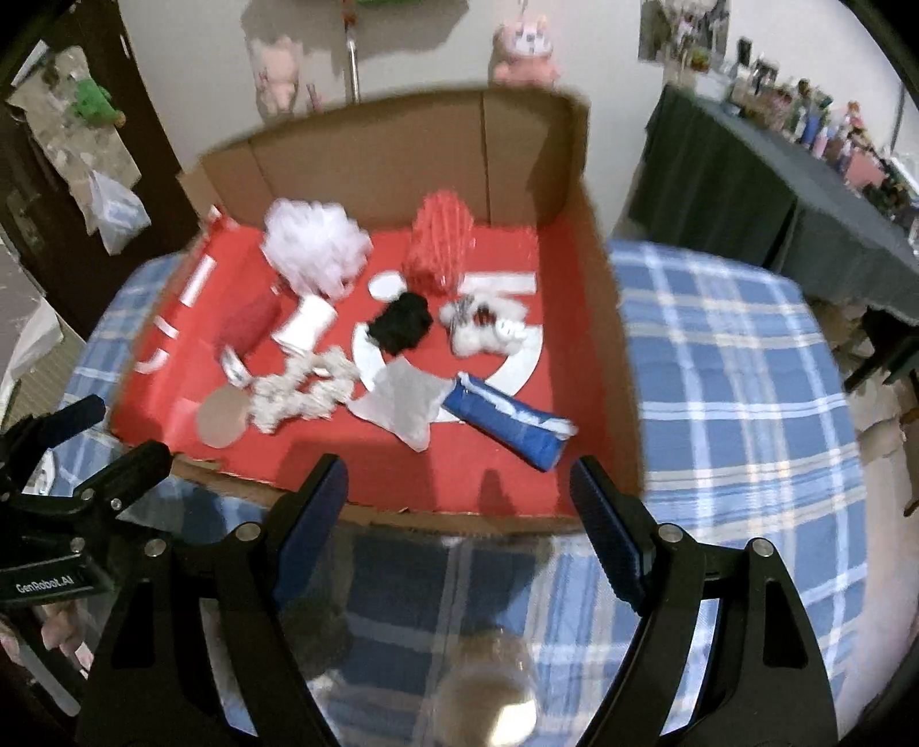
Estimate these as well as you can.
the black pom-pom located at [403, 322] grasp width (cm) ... 4.5
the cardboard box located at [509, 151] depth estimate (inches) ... 9.7
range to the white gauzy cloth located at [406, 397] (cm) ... 22.5
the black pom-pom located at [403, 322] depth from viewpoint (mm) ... 234
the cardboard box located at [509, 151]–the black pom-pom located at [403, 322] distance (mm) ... 165
